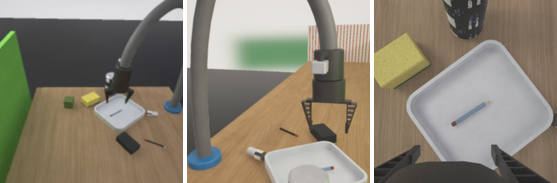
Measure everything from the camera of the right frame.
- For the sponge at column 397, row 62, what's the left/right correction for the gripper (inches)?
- 4.0 in left, more or less.
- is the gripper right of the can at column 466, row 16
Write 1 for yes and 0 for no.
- 0
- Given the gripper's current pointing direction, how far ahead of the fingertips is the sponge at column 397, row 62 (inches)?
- The sponge at column 397, row 62 is 2.9 in ahead.
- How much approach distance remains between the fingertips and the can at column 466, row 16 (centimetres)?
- Roughly 3.6 cm ahead of the tips.
